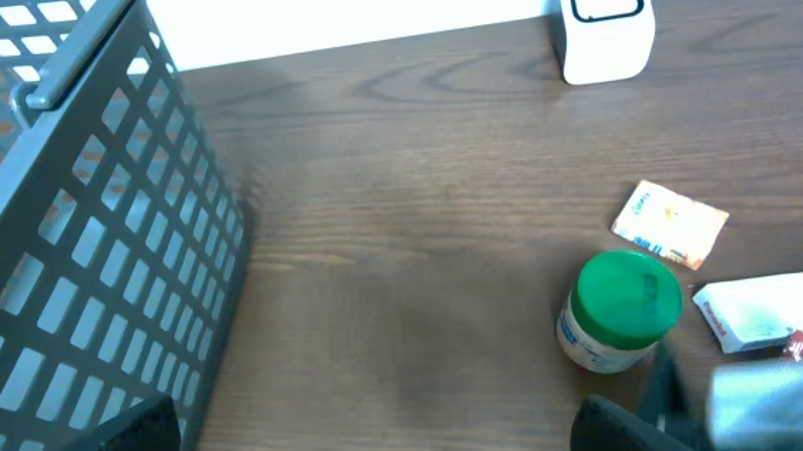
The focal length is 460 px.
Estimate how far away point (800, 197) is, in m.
0.41
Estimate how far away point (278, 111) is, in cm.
58.2
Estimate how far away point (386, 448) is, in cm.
36.3
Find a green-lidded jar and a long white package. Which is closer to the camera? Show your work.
Green-lidded jar: at (620, 313), depth ≈ 30.4 cm
Long white package: at (759, 308), depth ≈ 34.7 cm
Comparison: 30.4 < 34.7
Closer: green-lidded jar
